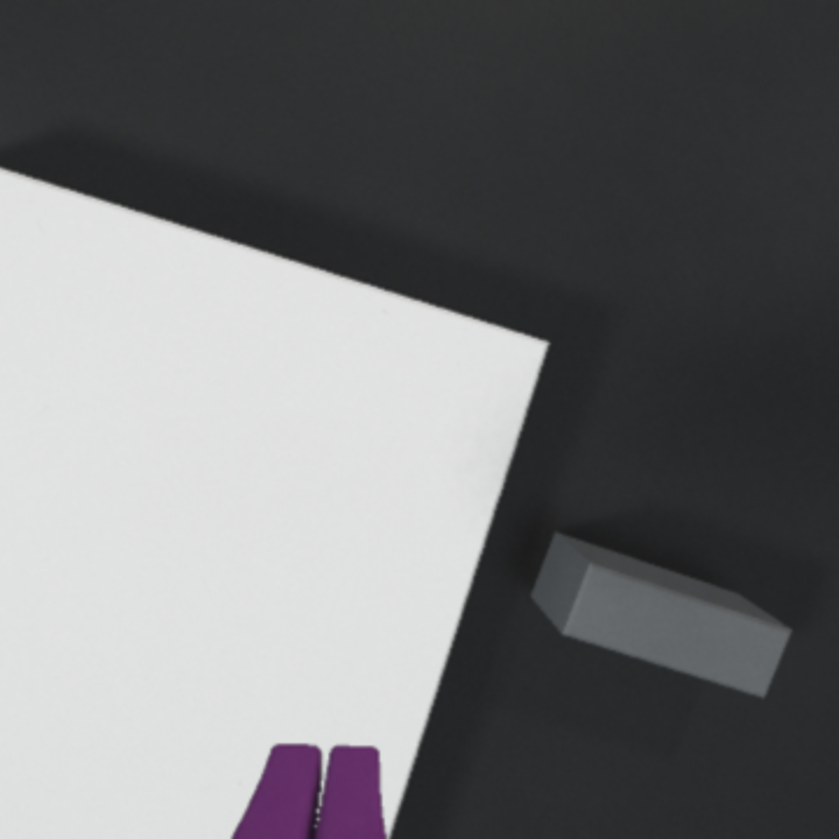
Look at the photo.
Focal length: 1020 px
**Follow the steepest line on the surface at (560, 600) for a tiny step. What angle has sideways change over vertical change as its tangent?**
0 deg.

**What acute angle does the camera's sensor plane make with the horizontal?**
12 deg.

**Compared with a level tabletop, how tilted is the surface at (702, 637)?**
0 deg.

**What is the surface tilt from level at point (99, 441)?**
0 deg.

